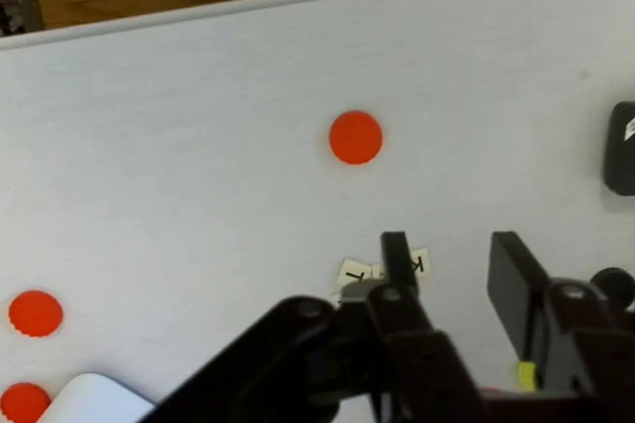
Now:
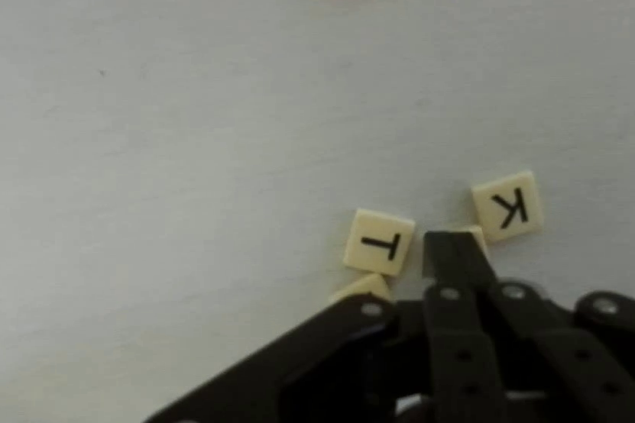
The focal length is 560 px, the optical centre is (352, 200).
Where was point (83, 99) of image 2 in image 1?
[226, 202]
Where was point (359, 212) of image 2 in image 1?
[346, 262]
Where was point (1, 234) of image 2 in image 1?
[178, 258]
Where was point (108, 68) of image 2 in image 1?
[239, 190]
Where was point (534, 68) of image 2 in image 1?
[432, 205]
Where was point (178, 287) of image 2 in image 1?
[257, 289]
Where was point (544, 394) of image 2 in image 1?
on the gripper
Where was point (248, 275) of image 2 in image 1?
[291, 286]
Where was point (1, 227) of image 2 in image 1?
[179, 255]
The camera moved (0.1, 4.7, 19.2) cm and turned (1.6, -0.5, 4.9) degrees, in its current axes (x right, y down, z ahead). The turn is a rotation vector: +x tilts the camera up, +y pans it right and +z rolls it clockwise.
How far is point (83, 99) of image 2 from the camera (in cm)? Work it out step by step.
Same point in image 1: (226, 202)
Lens distortion: small
With the camera's turn undone = (226, 202) rotated by (-1.6, 0.5, -4.9) degrees = (232, 228)
Parallax in x = 232 - 83 = 149 px
Pixels from centre = 232 - 352 = -120 px
Depth = (focal length · move right - pixels from centre · move ahead) / parallax = (560 · 0.1 - (-120) · 19.2) / 149 = (56 - (-2304)) / 149 = 2360 / 149 = 15.8 cm
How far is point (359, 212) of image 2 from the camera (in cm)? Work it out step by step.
Same point in image 1: (346, 262)
Lens distortion: small
With the camera's turn undone = (346, 262) rotated by (-1.6, 0.5, -4.9) degrees = (357, 278)
Parallax in y = 278 - 212 = 66 px
Pixels from centre = 278 - 200 = 78 px
Depth = (focal length · move down - pixels from centre · move ahead) / parallax = (560 · 4.7 - 78 · 19.2) / 66 = (2632 - 1497.6) / 66 = 1134.4 / 66 = 17.2 cm
